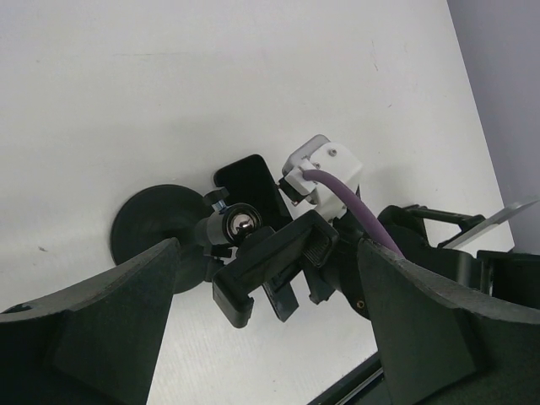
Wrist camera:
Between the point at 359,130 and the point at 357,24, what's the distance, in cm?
18.0
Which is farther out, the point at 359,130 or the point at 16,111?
point at 359,130
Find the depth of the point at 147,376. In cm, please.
11.4
